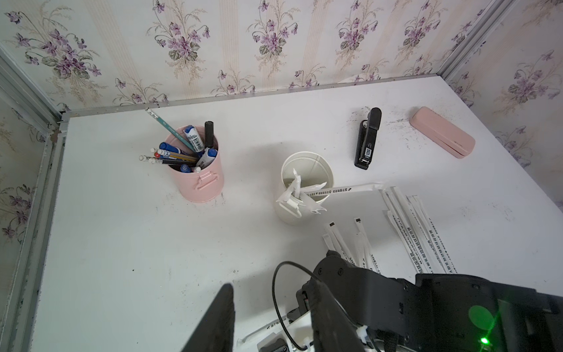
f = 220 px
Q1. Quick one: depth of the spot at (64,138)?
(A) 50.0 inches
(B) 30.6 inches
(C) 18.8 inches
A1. C

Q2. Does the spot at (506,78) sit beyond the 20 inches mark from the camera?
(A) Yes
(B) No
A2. A

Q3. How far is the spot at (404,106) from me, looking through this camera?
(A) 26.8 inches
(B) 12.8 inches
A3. A

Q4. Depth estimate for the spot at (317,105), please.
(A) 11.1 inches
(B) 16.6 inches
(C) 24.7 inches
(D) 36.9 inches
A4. C

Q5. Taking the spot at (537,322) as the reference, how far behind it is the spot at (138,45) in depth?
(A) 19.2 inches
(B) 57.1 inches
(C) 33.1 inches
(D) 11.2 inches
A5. D

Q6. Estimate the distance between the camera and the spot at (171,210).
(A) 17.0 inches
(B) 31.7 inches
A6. A

